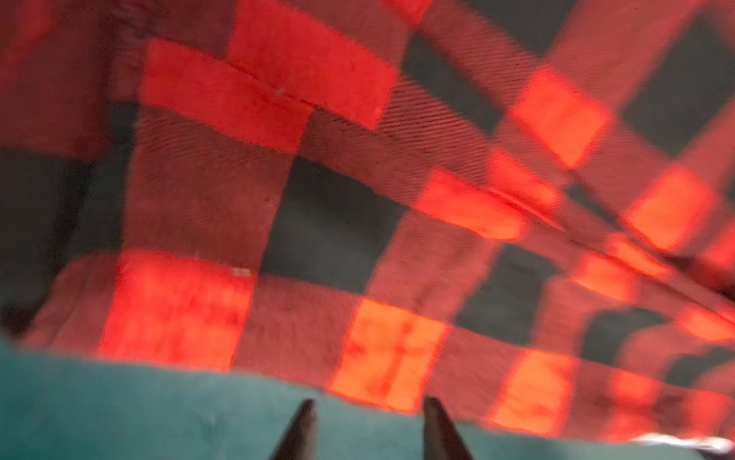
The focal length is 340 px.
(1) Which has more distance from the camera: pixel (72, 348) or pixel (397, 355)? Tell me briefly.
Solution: Pixel (397, 355) is further.
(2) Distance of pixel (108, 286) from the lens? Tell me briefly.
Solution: Close to 96 millimeters.
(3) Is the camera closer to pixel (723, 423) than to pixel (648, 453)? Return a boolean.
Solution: true
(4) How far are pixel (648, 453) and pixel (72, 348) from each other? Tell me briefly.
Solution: roughly 424 millimeters
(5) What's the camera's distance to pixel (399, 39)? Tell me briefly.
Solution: Depth: 97 millimeters.
